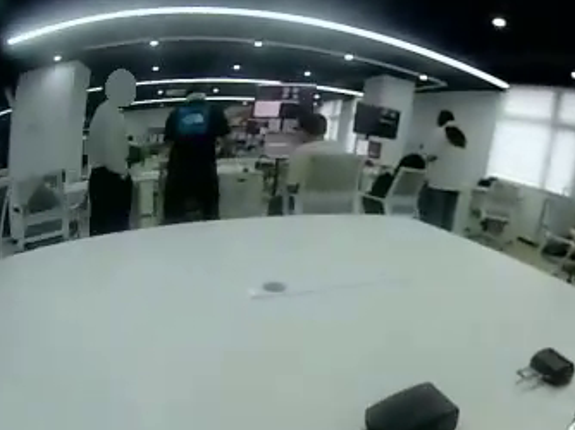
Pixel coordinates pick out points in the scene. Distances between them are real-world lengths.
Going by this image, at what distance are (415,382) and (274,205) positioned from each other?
316.3 cm

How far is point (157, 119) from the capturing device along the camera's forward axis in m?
6.11

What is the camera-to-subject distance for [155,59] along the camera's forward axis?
5.62 m

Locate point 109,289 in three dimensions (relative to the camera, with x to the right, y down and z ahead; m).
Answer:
(-0.332, 0.106, 0.605)

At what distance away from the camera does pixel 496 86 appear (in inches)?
181.91

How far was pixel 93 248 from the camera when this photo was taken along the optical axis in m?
0.88

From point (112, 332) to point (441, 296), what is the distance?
547 millimetres

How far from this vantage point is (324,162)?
109.83 inches

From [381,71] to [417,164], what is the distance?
3.19m

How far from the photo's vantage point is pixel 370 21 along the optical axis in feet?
14.43

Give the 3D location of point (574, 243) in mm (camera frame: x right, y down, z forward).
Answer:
(1880, 78, 1896)

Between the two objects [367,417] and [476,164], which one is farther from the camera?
[476,164]

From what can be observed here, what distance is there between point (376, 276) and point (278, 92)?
11.333 ft

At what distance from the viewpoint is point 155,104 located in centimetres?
604.7

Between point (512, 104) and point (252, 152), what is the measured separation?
11.619 feet

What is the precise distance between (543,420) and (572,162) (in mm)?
4351

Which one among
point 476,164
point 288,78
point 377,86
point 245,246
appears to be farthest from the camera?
point 288,78

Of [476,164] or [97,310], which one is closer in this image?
[97,310]

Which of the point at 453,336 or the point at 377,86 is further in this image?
the point at 377,86

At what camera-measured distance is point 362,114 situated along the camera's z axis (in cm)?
423.8

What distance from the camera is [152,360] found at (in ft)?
1.29

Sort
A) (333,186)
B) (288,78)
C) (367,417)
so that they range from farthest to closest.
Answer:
(288,78)
(333,186)
(367,417)

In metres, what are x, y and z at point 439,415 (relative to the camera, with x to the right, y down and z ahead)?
(0.122, 0.165, 0.249)
